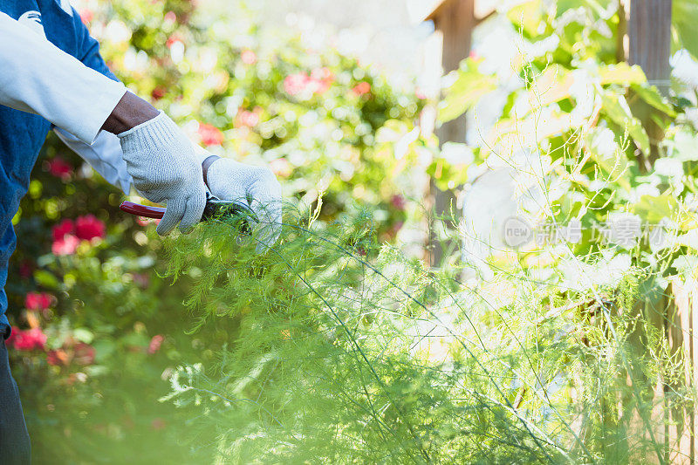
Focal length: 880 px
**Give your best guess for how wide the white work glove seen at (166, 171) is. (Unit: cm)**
About 8.9 cm, judging by the image.

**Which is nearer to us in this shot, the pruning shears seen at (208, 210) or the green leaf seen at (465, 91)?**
The pruning shears is closer to the camera.

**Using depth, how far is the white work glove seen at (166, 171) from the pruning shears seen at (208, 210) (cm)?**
Looks like 9.9 cm.

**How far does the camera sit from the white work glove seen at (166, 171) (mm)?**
I'd estimate 1123 mm.

